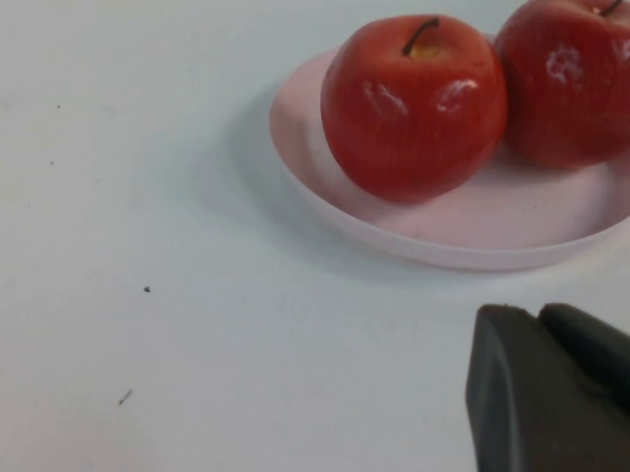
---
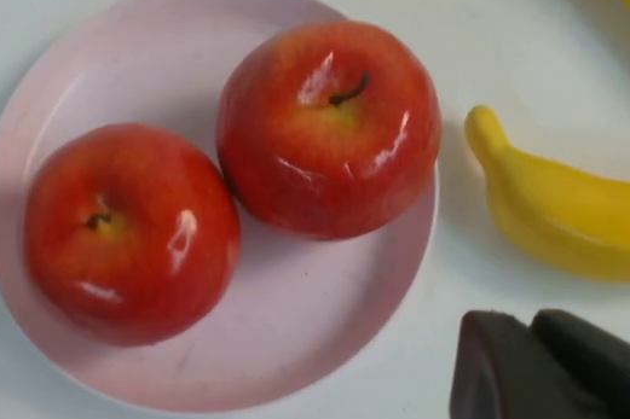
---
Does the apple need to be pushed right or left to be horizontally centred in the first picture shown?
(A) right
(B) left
(B) left
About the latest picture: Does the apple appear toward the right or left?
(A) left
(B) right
(A) left
